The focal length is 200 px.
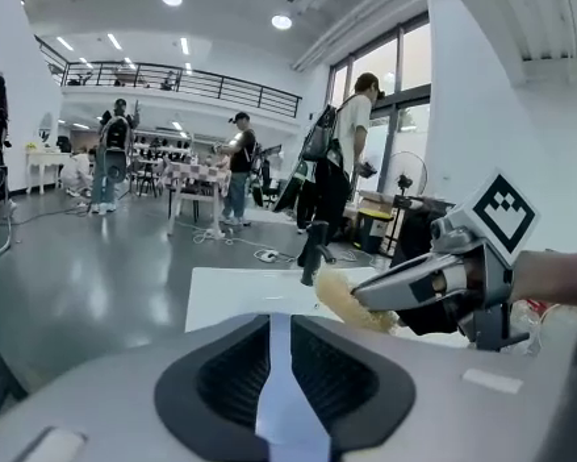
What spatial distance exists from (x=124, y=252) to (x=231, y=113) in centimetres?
497.6

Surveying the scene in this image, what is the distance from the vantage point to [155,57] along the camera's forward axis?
3.59 m

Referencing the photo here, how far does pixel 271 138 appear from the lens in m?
5.83

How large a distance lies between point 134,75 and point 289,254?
635.8 cm

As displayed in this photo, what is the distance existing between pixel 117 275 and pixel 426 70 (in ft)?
15.25

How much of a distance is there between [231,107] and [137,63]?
300.7 centimetres

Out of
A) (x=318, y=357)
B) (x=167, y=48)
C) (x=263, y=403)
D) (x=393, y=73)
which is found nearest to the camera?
(x=318, y=357)

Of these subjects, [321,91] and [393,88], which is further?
[321,91]

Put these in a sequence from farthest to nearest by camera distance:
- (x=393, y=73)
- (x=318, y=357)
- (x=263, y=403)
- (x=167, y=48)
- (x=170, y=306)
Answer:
(x=167, y=48) → (x=393, y=73) → (x=170, y=306) → (x=263, y=403) → (x=318, y=357)

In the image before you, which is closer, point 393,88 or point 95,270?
point 95,270

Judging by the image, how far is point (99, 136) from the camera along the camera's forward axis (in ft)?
5.51

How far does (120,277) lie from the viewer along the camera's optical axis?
103.3 cm

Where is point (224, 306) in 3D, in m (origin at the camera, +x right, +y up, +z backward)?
(-0.128, -0.152, -0.375)

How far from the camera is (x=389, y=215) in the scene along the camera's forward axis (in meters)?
2.51

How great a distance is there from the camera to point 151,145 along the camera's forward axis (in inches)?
179.16

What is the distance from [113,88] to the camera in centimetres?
333.2

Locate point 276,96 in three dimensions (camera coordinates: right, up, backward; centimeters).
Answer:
(-31.2, 395.2, -511.8)

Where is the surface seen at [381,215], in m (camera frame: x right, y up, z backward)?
(1.217, 0.197, -2.460)

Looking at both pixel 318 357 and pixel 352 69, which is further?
pixel 352 69

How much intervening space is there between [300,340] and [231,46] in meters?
6.61

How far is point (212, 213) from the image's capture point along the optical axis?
2.83m

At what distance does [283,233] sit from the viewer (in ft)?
9.07

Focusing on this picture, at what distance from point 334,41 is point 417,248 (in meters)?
5.17
